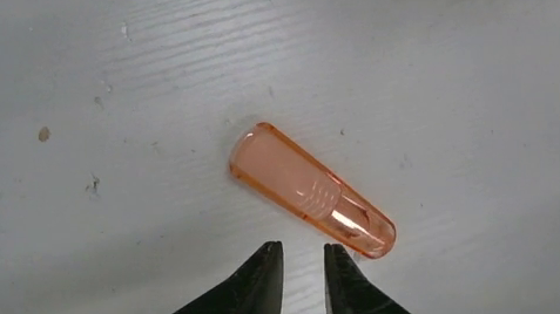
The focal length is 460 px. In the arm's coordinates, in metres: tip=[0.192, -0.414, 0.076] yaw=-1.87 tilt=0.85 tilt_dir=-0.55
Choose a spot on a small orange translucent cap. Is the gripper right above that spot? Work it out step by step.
Small orange translucent cap: at (312, 190)
Where the gripper would land: (268, 228)
Error right in the picture ~ 0.017 m
Error up in the picture ~ 0.018 m
Picture right, in the arm's axes = (cos(yaw), sin(yaw)) = (cos(-1.87), sin(-1.87)) = (-0.295, -0.956)
Picture up, in the arm's axes = (-sin(yaw), cos(yaw)) = (0.956, -0.295)
Move = error right * picture right + error up * picture up = 0.017 * (-0.295, -0.956) + 0.018 * (0.956, -0.295) = (0.012, -0.022) m
New position = tip + move = (0.192, -0.414) + (0.012, -0.022) = (0.204, -0.436) m
Length of the move = sqrt(0.012**2 + (-0.022)**2) = 0.025 m
Lined up (within 0.02 m)? 0.025 >= 0.02, so no
